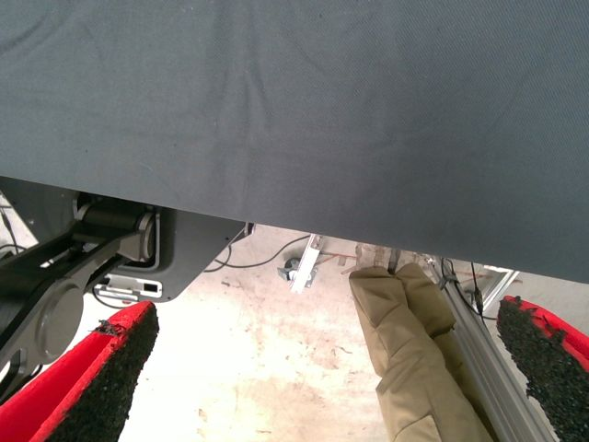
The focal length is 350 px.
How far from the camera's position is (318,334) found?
61.10 inches

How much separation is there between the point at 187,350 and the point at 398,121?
1.635m

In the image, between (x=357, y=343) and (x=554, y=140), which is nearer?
(x=554, y=140)

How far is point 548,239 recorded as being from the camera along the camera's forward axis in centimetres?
25.5

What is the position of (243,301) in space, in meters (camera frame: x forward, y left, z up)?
(1.456, 0.232, -0.350)

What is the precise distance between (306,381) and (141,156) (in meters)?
1.707

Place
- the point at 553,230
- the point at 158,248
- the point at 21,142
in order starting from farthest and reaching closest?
the point at 158,248 → the point at 553,230 → the point at 21,142

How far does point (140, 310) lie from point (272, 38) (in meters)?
0.165

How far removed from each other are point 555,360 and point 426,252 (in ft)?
0.619

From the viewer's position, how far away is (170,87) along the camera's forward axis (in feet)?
0.671

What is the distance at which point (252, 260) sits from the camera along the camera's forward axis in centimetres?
135.4

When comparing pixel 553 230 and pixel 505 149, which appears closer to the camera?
pixel 505 149

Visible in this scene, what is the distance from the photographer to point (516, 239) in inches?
10.04

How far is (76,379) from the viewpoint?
70mm

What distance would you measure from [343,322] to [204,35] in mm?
1458

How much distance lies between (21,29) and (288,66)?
145 mm

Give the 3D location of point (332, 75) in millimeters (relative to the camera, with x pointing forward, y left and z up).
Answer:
(203, -19, 81)

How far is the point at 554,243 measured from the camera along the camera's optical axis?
0.257m

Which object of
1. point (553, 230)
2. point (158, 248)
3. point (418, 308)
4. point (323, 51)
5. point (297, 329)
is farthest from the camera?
point (297, 329)

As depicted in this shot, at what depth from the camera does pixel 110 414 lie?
0.241ft

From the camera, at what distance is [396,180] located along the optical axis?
234mm

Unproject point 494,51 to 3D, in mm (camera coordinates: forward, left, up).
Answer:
(196, -109, 93)

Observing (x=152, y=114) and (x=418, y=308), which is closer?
(x=152, y=114)
